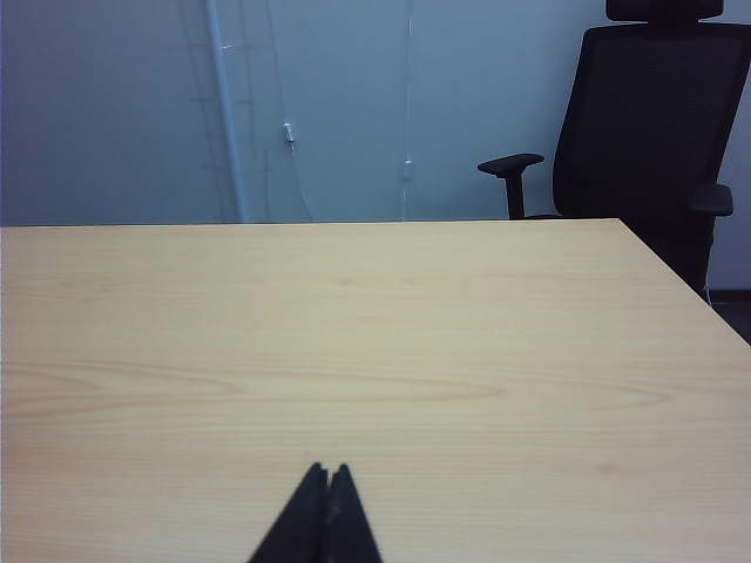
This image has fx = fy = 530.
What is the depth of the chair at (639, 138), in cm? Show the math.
Actual span ≈ 43.9 cm
Edge pixels: (563, 130), (725, 148)
Apparent span = √((725 - 563)² + (148 - 130)²) = 163 px
Distance = focal length × actual span / apparent span = 530 × 43.9 / 163 = 142.7 cm
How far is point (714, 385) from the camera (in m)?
0.387
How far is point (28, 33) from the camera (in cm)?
171.3
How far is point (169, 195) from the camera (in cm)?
194.9
